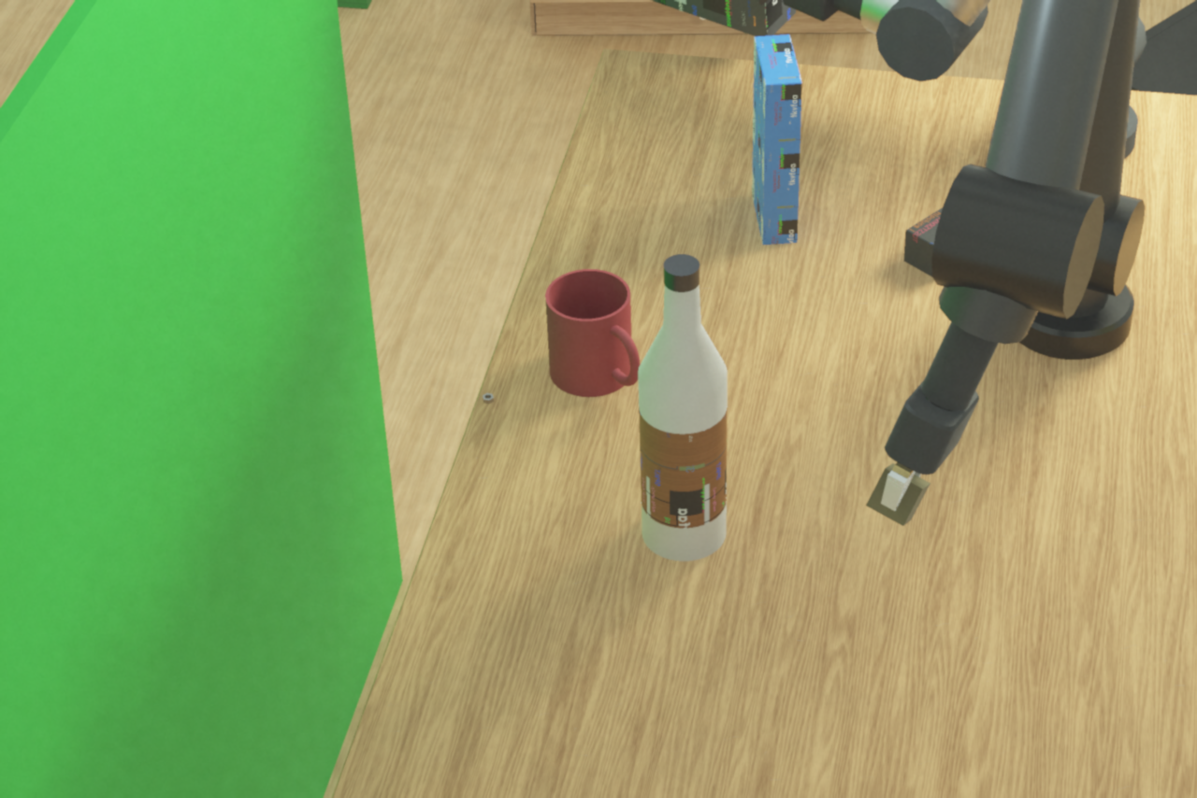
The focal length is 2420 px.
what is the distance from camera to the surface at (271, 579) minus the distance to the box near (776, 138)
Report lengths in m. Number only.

0.41

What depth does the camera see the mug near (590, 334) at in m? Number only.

2.28

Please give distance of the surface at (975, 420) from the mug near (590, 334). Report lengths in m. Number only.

0.37

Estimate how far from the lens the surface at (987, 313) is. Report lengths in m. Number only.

1.82

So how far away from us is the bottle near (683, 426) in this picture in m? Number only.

2.05

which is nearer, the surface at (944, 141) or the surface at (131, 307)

surface at (131, 307)

